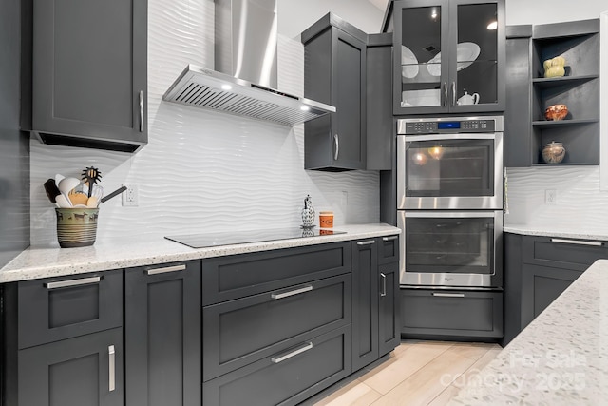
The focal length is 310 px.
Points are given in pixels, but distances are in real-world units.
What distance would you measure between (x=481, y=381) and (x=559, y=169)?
316cm

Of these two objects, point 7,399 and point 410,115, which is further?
point 410,115

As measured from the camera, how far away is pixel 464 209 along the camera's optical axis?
2479 mm

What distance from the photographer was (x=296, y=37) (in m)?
2.62

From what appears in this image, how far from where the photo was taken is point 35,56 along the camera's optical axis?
4.02 feet

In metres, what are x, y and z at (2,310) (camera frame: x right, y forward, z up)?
(-0.94, 0.98, -0.34)

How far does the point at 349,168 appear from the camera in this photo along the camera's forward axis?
8.30ft

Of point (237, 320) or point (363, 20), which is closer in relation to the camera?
point (237, 320)

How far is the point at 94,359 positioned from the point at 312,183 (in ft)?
6.07

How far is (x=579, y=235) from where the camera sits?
2.11 m

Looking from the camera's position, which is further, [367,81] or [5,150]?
[367,81]

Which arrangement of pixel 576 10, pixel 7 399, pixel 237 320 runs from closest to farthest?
1. pixel 7 399
2. pixel 237 320
3. pixel 576 10

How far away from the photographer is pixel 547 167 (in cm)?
275

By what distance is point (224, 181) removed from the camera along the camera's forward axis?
6.89ft

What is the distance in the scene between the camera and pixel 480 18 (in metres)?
2.49

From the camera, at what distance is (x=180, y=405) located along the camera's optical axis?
128 centimetres

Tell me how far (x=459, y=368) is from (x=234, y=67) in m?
2.45

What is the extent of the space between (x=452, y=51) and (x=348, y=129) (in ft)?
3.37

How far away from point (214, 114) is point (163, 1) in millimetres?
683

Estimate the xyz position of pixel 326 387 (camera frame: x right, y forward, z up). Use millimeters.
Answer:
(132, 1845, -1086)

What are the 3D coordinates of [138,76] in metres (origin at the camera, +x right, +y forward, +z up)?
(-0.77, 1.45, 0.59)

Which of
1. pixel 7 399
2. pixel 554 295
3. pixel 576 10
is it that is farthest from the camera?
pixel 576 10

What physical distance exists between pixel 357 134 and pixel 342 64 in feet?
1.80
